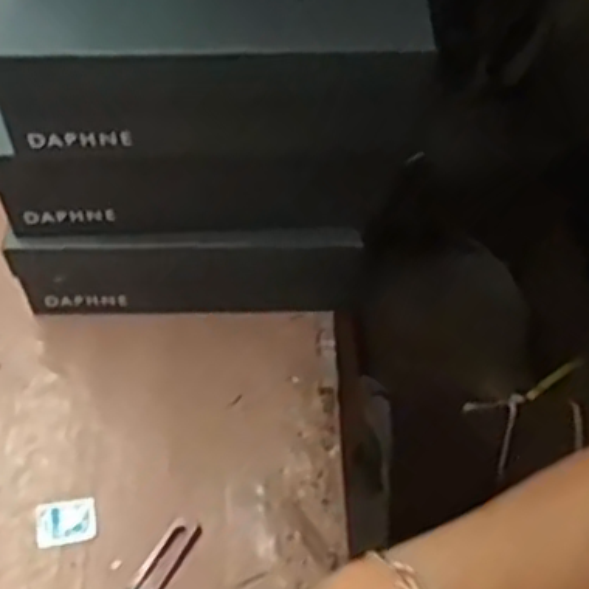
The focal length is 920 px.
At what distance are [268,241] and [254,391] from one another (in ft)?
0.432

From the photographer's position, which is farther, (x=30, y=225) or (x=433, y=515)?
(x=433, y=515)

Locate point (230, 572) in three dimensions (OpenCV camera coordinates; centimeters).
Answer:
(-4.8, 20.6, 67.7)

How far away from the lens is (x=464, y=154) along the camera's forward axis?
1.196 metres

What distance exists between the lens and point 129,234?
0.753m

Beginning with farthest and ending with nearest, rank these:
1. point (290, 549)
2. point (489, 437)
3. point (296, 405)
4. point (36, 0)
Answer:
point (489, 437) → point (296, 405) → point (290, 549) → point (36, 0)

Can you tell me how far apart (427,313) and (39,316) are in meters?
0.726

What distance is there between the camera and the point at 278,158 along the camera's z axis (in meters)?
0.690

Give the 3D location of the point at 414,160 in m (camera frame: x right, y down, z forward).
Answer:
(0.163, -0.182, 1.257)

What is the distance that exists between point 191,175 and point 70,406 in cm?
22.7

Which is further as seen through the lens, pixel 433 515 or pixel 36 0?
pixel 433 515

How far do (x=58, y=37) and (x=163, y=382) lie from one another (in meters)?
0.315

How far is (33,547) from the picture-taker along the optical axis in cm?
70.4

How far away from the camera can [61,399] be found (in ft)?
2.571

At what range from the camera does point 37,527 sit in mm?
714

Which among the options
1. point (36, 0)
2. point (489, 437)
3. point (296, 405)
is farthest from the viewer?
point (489, 437)

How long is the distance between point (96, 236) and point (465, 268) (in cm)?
70.5

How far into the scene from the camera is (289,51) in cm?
60.4

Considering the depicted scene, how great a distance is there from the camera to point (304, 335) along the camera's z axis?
2.642ft

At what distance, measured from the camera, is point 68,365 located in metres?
0.801

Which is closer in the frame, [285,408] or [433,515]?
[285,408]

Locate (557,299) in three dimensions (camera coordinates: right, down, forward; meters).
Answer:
(0.352, 0.007, 1.245)

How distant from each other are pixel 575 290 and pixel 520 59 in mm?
341
